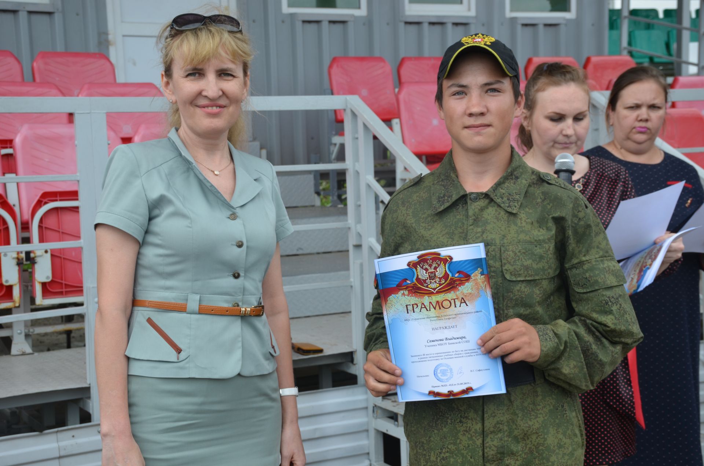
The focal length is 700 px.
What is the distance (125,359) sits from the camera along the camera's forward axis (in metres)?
1.52

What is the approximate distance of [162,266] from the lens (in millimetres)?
1533

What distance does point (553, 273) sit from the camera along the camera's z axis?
4.54 ft

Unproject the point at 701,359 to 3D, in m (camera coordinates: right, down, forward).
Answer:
(1.79, 0.65, 3.60)

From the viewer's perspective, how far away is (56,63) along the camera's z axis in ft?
18.8

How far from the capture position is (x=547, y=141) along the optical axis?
216 cm

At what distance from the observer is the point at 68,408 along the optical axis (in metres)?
2.96

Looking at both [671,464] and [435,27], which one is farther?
[435,27]

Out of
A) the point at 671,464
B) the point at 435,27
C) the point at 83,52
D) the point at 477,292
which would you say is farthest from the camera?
the point at 435,27

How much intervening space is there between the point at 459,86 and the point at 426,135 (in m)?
4.03

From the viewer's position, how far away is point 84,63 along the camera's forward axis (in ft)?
19.0

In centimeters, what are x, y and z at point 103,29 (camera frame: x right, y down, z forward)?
(-226, -185, 642)

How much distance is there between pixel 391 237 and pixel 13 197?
3.05 m

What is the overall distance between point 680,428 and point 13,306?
287 cm

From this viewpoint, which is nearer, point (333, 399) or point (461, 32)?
point (333, 399)

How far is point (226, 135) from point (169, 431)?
70cm

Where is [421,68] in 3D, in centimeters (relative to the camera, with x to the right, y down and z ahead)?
(68, -161, 690)

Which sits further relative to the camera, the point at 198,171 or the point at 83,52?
the point at 83,52

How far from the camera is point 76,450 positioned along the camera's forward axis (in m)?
2.71

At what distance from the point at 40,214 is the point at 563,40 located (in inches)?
261

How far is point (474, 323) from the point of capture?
131 centimetres

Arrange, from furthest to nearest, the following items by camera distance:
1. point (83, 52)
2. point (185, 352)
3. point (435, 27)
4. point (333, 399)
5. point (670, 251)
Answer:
point (435, 27) > point (83, 52) > point (333, 399) > point (670, 251) > point (185, 352)

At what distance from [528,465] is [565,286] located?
0.36 metres
